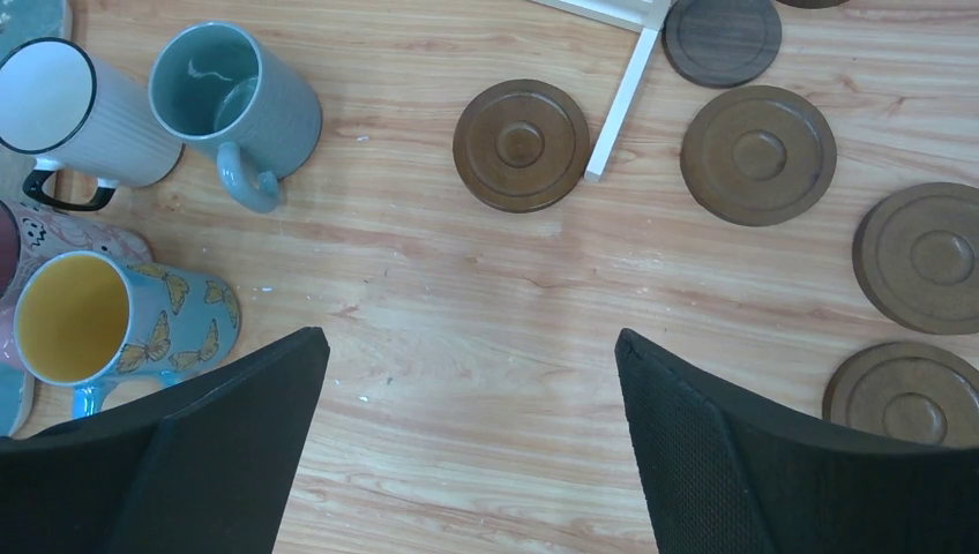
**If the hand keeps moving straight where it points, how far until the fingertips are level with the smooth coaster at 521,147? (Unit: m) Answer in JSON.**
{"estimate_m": 0.257}

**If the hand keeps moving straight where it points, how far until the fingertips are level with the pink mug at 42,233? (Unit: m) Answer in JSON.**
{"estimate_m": 0.155}

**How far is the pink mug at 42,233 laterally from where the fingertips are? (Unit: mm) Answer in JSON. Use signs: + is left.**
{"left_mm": 297}

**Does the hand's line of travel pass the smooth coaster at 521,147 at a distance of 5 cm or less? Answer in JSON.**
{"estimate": false}

